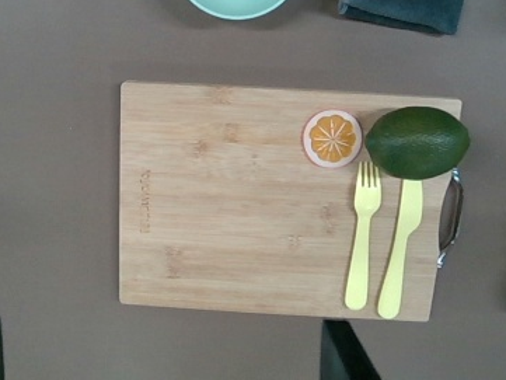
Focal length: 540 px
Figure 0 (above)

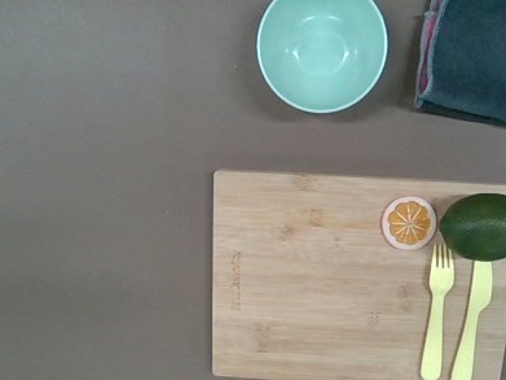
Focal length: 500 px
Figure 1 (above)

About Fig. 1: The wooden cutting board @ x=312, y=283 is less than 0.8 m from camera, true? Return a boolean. true
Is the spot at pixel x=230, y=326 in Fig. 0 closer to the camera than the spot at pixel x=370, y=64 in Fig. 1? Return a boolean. false
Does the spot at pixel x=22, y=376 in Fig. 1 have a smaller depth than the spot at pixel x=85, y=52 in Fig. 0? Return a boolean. false
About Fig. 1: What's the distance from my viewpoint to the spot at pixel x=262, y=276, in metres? 0.548
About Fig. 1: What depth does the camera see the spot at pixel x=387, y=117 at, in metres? 0.517
